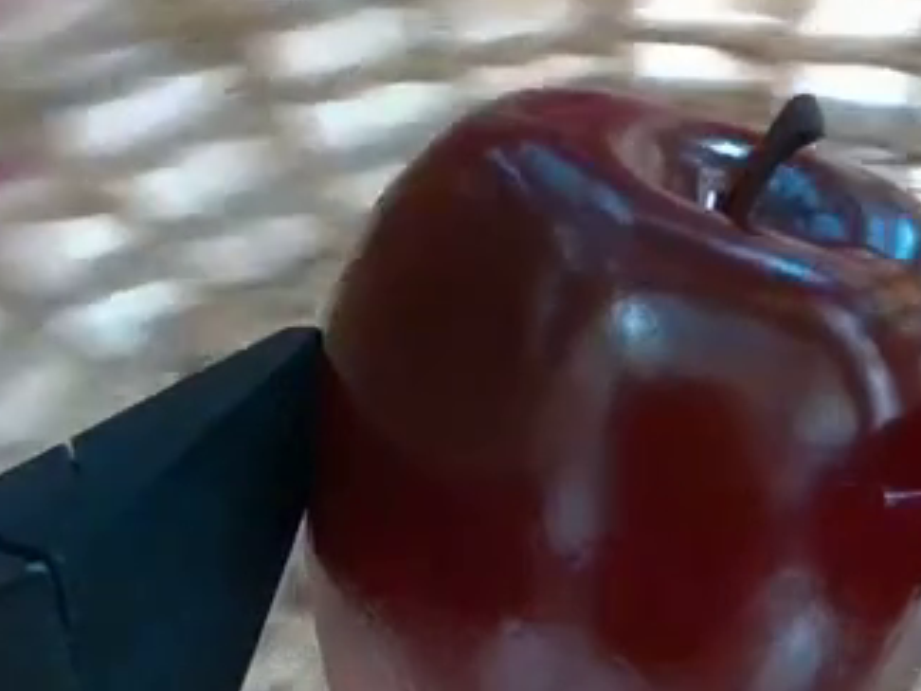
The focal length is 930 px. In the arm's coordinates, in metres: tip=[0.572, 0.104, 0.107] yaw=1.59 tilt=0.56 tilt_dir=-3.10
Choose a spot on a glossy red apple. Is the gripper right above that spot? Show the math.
Glossy red apple: pixel (658, 410)
Where the gripper would land: (672, 382)
Offset right in the picture ~ -0.004 m
Offset up in the picture ~ -0.004 m
Picture right, in the arm's axes = (cos(yaw), sin(yaw)) = (cos(1.59), sin(1.59)) = (-0.019, 1.000)
Picture up, in the arm's axes = (-sin(yaw), cos(yaw)) = (-1.000, -0.019)
Move = offset right * picture right + offset up * picture up = -0.004 * (-0.019, 1.000) + (-0.004) * (-1.000, -0.019) = (0.004, -0.004) m
Goal = tip + move = (0.572, 0.104) + (0.004, -0.004) = (0.576, 0.100) m
Length of the move = sqrt(0.004**2 + (-0.004)**2) = 0.006 m
Lined up (within 0.02 m)? 0.006 < 0.02, so yes
